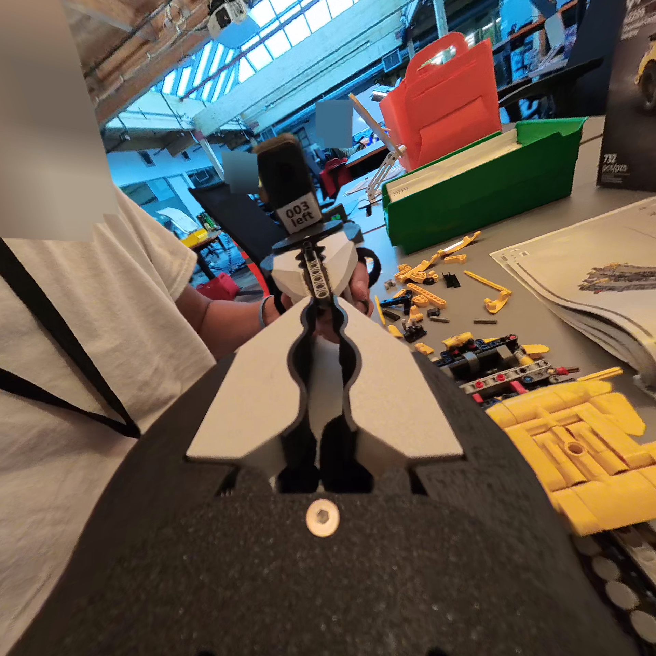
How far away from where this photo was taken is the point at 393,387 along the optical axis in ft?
0.268

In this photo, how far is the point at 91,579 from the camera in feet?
0.150

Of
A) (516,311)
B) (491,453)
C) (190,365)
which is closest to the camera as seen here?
(491,453)

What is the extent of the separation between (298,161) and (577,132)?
1.366 ft

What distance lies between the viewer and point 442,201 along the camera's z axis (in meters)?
0.450

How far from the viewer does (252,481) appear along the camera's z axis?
58 millimetres

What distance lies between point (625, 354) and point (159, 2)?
617.5cm

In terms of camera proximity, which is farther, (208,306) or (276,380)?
(208,306)

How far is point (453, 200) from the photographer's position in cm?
44.9

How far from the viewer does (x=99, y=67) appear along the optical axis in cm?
394.9

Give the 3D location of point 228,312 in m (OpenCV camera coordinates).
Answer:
(-0.160, -0.025, 0.440)

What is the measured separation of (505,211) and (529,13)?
15.752ft

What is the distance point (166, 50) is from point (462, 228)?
5.766 metres

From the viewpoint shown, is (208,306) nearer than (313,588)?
No

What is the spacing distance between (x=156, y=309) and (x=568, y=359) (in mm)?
400

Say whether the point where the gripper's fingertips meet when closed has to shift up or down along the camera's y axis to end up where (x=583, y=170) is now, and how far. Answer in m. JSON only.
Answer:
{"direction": "up", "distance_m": 0.263}

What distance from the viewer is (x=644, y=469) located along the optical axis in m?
0.108

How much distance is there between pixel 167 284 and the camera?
37.2 cm

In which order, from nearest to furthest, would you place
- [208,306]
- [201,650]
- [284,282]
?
[201,650], [284,282], [208,306]

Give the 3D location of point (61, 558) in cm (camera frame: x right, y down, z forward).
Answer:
(-20.0, 17.3, 20.6)

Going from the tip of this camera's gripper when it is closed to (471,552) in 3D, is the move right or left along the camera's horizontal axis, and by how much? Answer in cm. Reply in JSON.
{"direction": "right", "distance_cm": 2.4}

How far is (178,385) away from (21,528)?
6.32 inches

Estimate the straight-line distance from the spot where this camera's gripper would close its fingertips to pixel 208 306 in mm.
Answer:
373

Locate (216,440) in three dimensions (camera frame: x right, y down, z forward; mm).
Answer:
(-27, 27, 67)

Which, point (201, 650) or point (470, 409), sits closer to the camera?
point (201, 650)

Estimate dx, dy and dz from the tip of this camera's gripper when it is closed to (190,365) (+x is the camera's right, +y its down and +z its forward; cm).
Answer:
(-17.0, 6.1, 18.9)

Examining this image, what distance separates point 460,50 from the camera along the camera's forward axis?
0.781 metres
